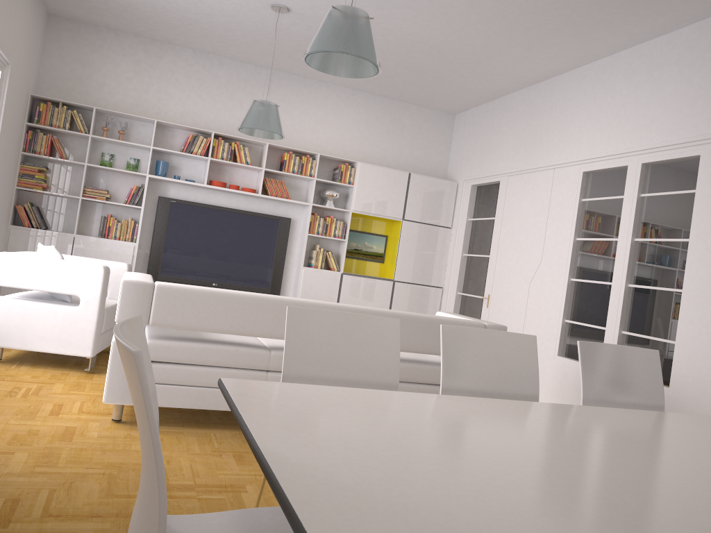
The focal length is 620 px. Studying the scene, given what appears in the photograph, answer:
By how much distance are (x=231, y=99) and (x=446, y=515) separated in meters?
7.44

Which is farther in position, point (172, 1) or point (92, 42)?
point (92, 42)

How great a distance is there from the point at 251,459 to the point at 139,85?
18.4 feet

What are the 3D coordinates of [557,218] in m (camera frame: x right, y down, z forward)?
(2.09, -0.37, 6.38)

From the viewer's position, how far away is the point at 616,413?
2.24 meters

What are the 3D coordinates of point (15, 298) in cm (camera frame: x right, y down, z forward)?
(-259, 34, 469)

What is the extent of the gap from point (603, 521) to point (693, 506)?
0.99ft

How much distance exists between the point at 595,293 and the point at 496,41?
2615 mm

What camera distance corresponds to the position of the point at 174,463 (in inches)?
122

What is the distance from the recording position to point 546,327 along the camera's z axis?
6.28 m

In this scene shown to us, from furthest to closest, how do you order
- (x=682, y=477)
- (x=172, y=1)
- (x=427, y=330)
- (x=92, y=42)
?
(x=92, y=42), (x=172, y=1), (x=427, y=330), (x=682, y=477)

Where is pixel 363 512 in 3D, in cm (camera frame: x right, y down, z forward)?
(1, 42, 99)

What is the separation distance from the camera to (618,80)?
5.82 metres

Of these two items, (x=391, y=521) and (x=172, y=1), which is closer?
(x=391, y=521)

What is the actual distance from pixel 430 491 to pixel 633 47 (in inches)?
223

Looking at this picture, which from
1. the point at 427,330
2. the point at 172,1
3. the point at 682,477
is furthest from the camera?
the point at 172,1

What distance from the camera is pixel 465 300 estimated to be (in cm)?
843

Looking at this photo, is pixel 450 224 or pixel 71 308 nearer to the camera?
pixel 71 308

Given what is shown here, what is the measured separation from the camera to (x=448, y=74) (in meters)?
7.21

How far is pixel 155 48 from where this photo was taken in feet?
24.7

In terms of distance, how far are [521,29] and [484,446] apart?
16.5ft

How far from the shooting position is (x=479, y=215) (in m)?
8.46

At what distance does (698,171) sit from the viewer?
4.82m
